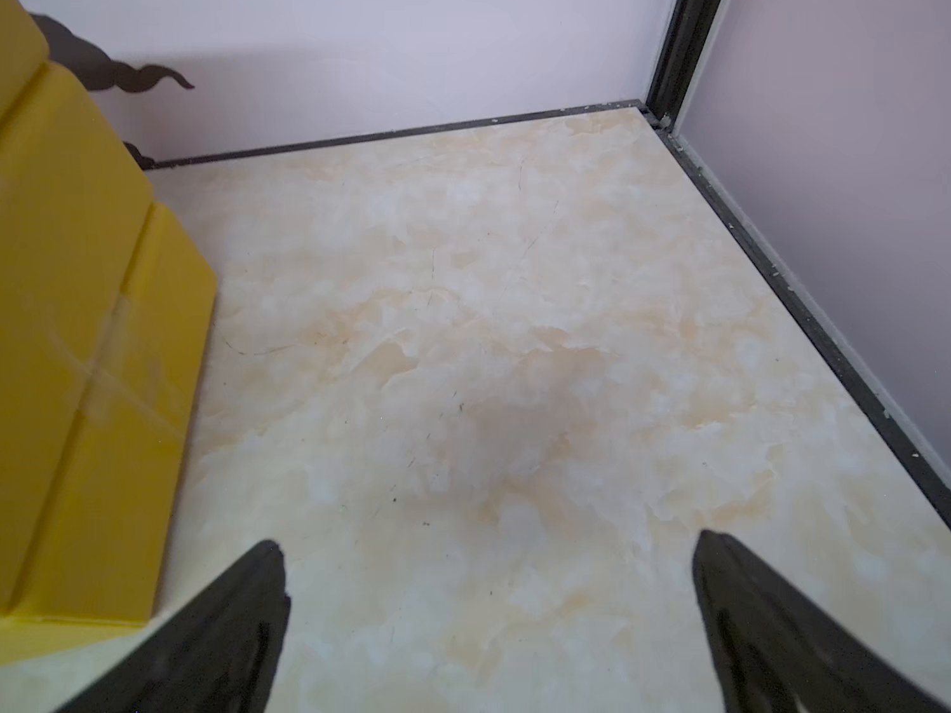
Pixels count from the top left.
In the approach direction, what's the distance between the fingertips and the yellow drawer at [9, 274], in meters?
About 0.084 m along the axis.

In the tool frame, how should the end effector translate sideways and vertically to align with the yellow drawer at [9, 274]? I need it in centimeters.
To center the yellow drawer at [9, 274] on the tool axis, the gripper moves 18.0 cm left and 3.0 cm up.

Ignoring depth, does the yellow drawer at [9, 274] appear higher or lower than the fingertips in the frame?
The yellow drawer at [9, 274] is higher in the frame.

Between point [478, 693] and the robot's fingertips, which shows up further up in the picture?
The robot's fingertips are further up in the picture.

